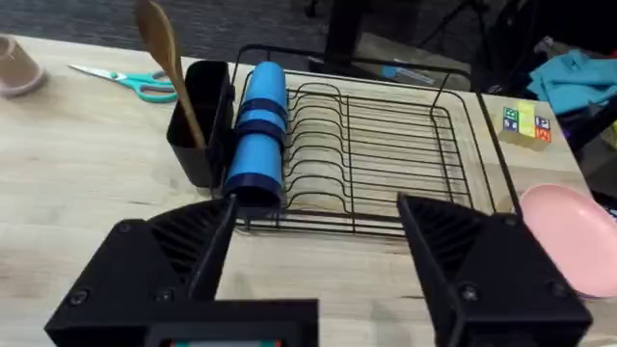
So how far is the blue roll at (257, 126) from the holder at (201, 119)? About 7.7 cm
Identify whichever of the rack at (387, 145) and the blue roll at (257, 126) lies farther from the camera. The rack
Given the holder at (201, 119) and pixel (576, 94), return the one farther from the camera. Pixel (576, 94)
